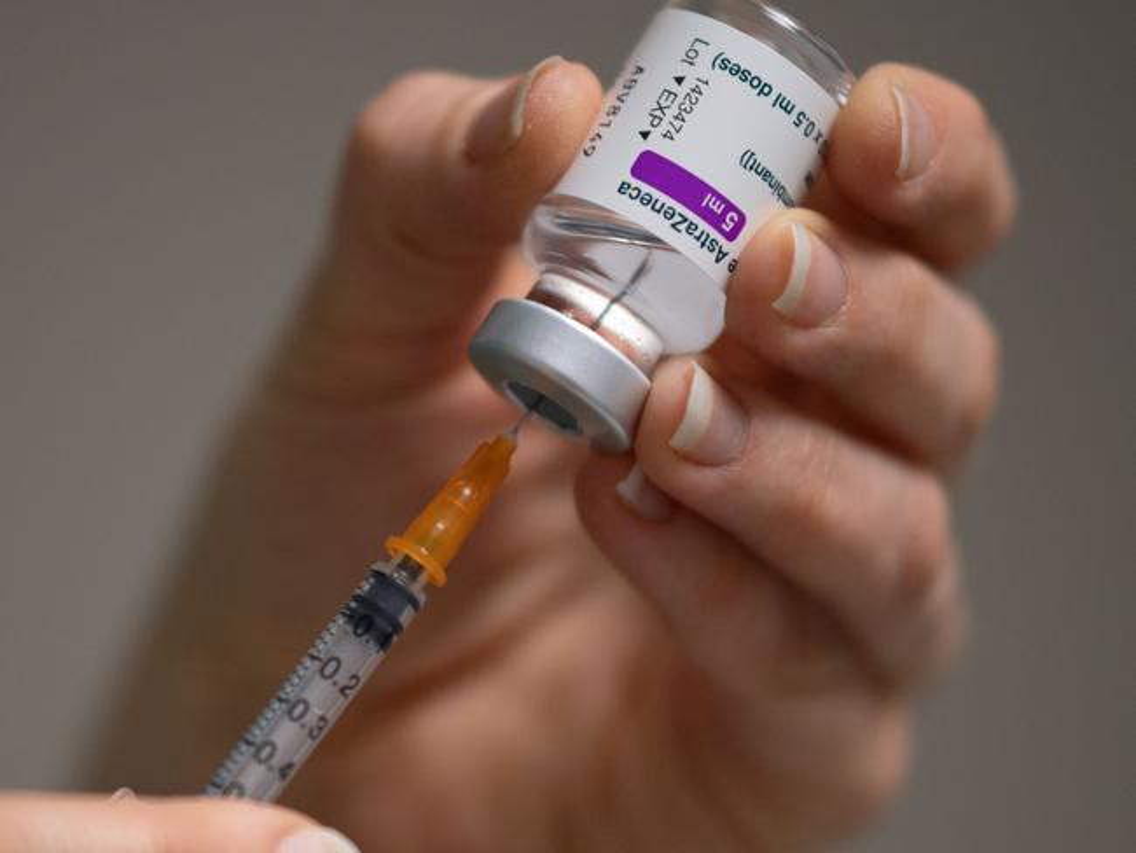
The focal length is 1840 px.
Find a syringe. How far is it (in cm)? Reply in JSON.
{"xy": [362, 633], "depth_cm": 21.0}
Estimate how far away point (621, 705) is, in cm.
28.7
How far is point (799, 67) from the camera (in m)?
0.202
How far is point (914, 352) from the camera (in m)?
0.218
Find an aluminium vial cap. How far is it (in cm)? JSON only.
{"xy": [561, 373], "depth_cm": 19.7}
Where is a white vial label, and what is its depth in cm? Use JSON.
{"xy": [705, 138], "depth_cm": 19.6}
